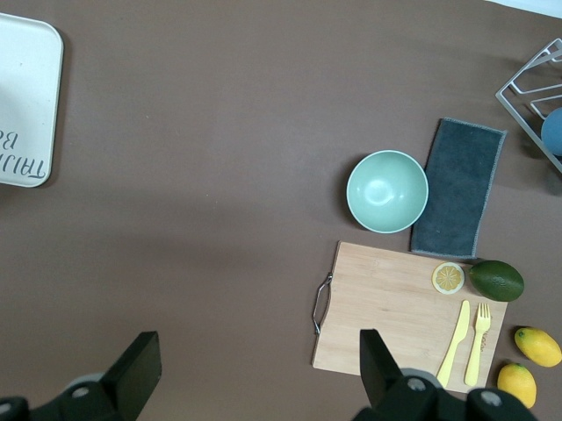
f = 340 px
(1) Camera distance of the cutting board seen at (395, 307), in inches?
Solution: 23.7 in
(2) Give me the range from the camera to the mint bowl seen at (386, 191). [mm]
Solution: 581 mm
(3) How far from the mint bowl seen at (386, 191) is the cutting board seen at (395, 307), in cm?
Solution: 20.8 cm
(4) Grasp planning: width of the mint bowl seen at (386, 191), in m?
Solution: 0.131 m
